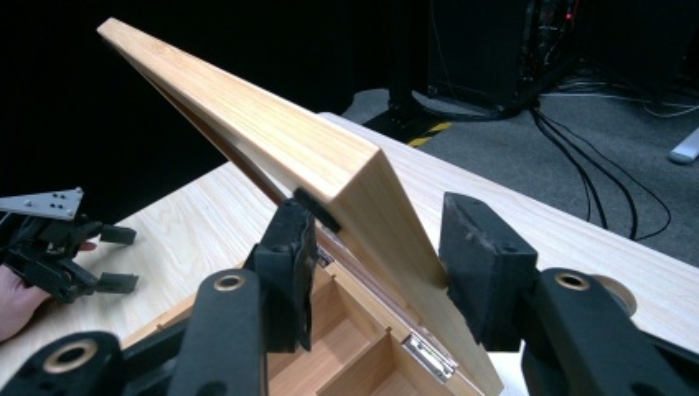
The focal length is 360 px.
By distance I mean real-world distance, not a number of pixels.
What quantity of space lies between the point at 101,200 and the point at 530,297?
115.9 centimetres

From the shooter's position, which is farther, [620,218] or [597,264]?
[620,218]

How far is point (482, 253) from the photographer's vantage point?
7.5 cm

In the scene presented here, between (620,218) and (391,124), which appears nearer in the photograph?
(620,218)

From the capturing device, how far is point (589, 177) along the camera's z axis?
1288 millimetres

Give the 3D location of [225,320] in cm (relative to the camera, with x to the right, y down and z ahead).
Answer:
(-2.0, 2.0, 5.7)

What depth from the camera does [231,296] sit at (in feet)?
0.208

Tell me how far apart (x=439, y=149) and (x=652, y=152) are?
776 millimetres

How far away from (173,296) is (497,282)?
0.441m

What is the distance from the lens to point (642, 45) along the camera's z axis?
56.41 inches

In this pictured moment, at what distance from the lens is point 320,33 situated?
1.391 metres

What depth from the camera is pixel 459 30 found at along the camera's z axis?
5.242 feet

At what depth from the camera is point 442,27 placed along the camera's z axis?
1.632 meters

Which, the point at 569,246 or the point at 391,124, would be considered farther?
the point at 391,124

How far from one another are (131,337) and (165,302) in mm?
126

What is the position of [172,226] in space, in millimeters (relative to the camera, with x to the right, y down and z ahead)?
(-262, 43, 529)

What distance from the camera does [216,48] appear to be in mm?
1097

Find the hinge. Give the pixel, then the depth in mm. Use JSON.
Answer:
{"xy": [429, 350], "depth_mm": 248}
